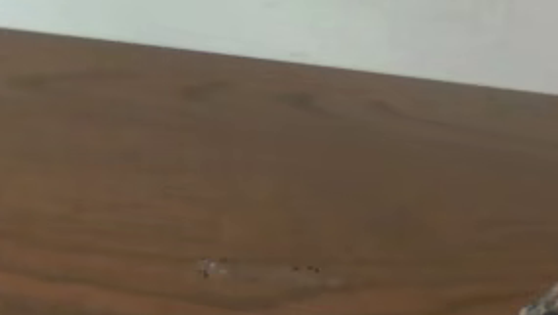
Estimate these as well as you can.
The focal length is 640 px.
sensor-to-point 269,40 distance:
24.1 inches
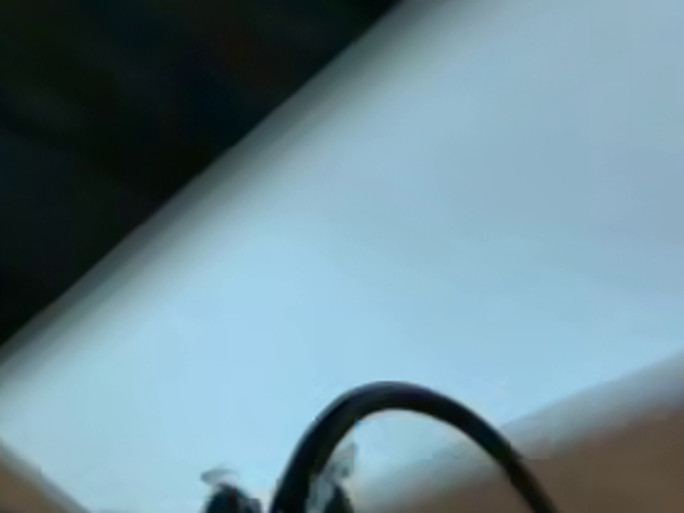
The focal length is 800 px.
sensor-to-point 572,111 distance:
23.4 inches
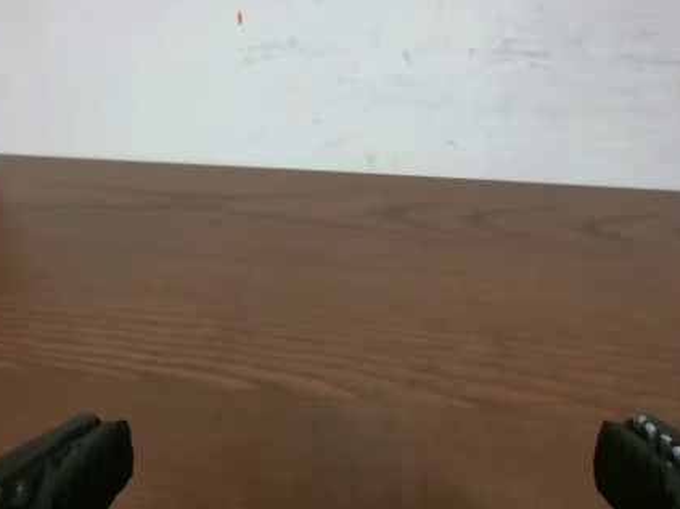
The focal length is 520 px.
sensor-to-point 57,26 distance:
23.2 inches
